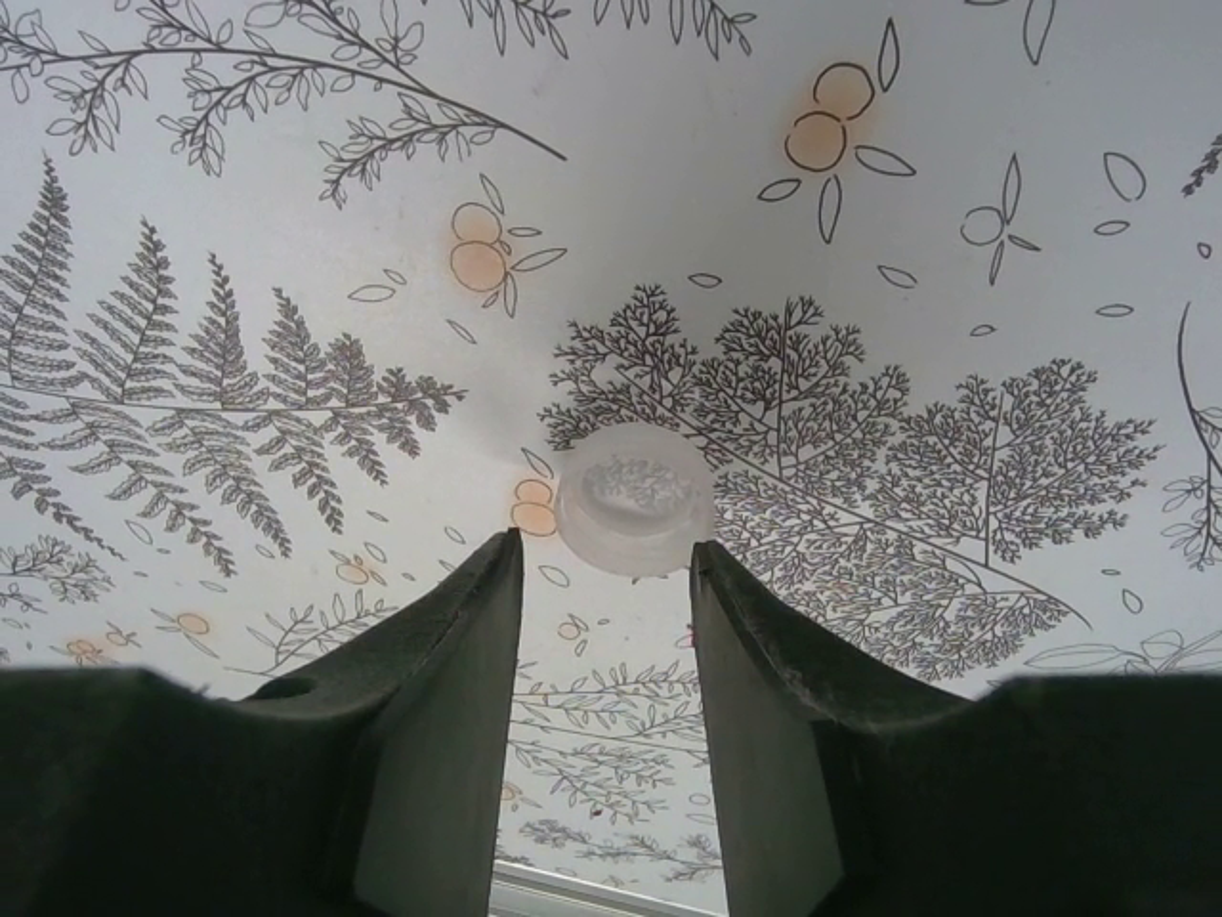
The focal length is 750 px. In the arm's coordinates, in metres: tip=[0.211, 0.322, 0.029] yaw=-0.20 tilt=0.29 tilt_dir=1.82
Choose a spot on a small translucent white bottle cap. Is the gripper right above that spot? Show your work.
Small translucent white bottle cap: pixel (634, 497)
Spot straight below the gripper: (617, 498)
Error right in the picture ≈ 0.003 m
Error up in the picture ≈ 0.001 m
Picture right, in the arm's axes = (cos(yaw), sin(yaw)) = (cos(-0.20), sin(-0.20)) = (0.980, -0.199)
Picture up, in the arm's axes = (-sin(yaw), cos(yaw)) = (0.199, 0.980)
Move = error right · picture right + error up · picture up = 0.003 · (0.980, -0.199) + 0.001 · (0.199, 0.980) = (0.003, 0.000) m
Target = tip + move = (0.211, 0.322) + (0.003, 0.000) = (0.214, 0.322) m
Length of the move = √(0.003² + 0.000²) = 0.003 m
Lined up (within 0.02 m)? 0.003 < 0.02, so yes
